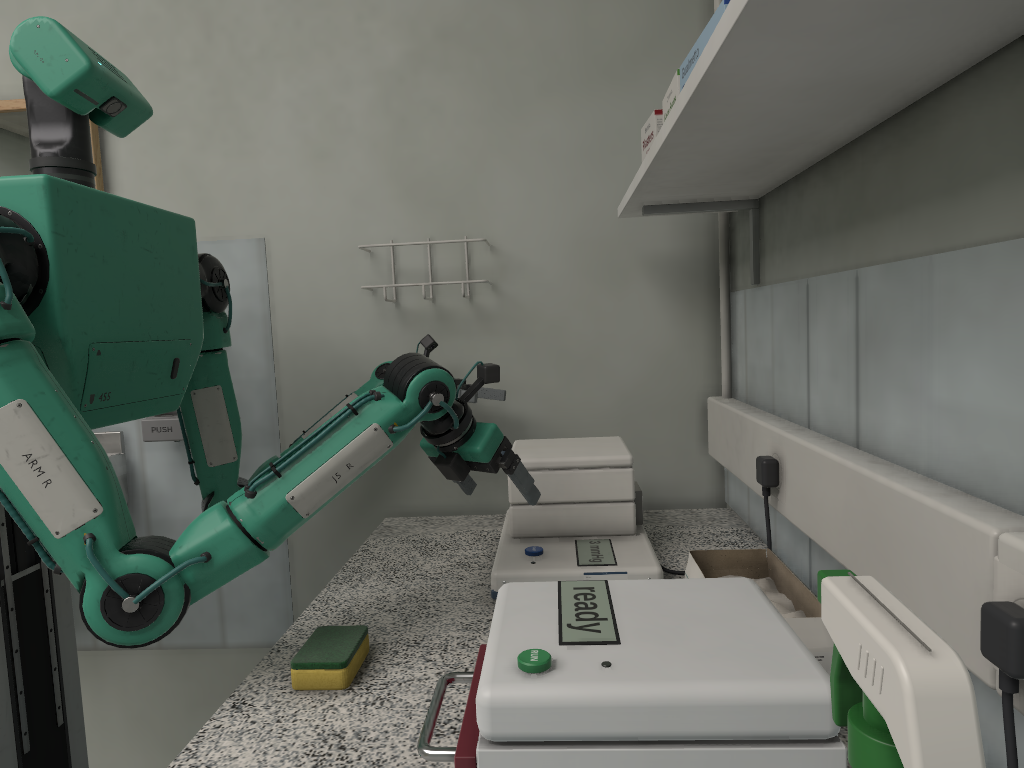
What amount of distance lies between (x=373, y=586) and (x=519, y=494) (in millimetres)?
265

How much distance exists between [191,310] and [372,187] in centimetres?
51.7

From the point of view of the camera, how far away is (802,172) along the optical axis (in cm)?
92.6

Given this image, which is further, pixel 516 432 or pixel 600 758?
pixel 516 432

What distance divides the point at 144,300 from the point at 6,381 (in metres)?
0.287

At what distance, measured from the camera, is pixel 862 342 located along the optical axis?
0.760 metres

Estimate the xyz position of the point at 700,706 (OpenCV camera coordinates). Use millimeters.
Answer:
(122, 208, 438)

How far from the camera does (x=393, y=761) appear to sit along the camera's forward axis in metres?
0.616

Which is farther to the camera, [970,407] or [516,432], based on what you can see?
[516,432]

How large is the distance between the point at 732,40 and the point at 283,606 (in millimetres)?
1426

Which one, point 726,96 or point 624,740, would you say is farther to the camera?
point 726,96

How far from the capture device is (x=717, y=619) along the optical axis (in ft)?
1.759

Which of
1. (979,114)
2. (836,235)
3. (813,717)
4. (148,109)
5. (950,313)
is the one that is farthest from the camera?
(148,109)

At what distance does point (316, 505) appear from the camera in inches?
29.89

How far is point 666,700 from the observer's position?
1.443ft

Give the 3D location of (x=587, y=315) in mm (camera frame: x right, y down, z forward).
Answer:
(157, -142, 1411)

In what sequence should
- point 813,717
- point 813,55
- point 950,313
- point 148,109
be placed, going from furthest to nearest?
1. point 148,109
2. point 950,313
3. point 813,55
4. point 813,717

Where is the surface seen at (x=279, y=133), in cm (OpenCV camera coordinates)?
(-48.6, -52.3, 141.8)

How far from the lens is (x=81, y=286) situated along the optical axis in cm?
80.2

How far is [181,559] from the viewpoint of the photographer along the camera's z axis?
2.313 ft

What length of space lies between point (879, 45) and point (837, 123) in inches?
8.32

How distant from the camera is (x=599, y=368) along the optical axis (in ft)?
4.655

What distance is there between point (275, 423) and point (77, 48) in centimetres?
81.3
